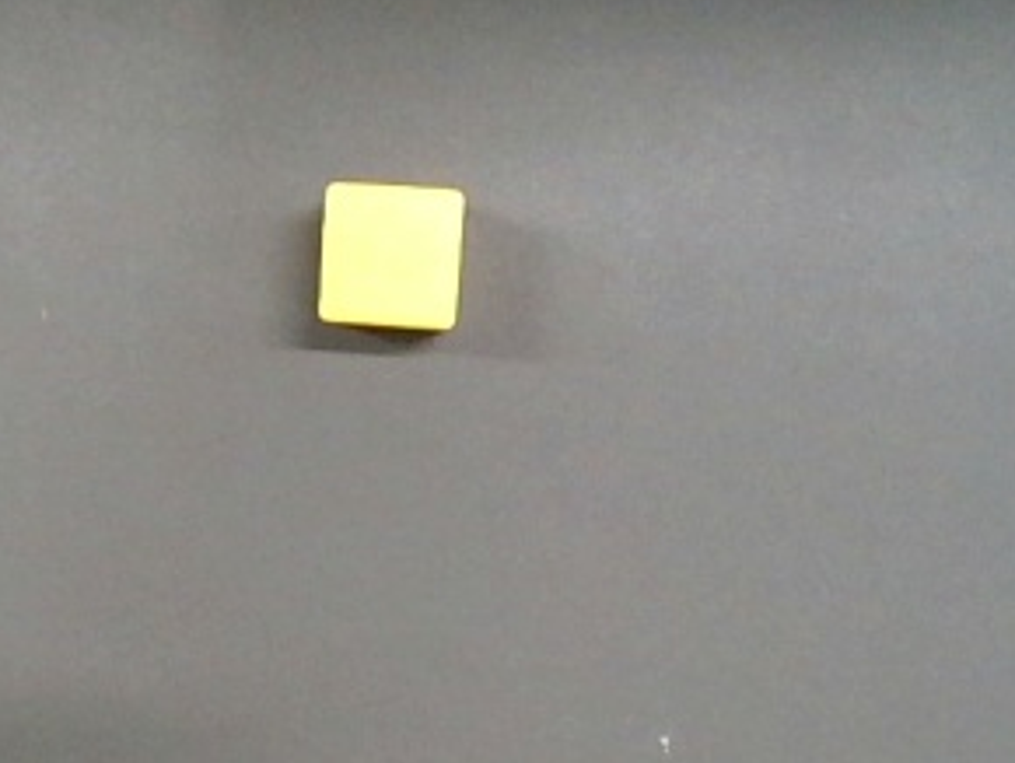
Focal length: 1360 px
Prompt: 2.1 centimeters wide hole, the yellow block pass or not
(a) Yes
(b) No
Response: b

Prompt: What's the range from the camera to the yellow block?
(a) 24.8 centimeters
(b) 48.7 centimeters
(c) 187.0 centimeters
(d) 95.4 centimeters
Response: b

